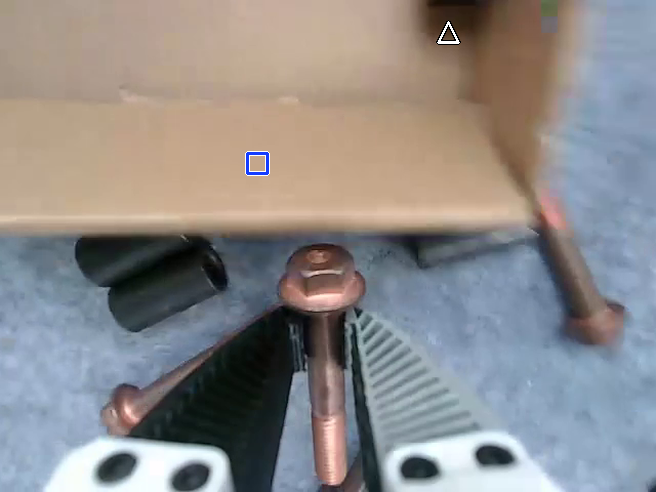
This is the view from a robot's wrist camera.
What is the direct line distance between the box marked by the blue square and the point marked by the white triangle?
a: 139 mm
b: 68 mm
b
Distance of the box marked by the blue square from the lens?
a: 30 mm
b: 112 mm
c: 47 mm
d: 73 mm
b
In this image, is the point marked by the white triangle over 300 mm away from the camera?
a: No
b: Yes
a
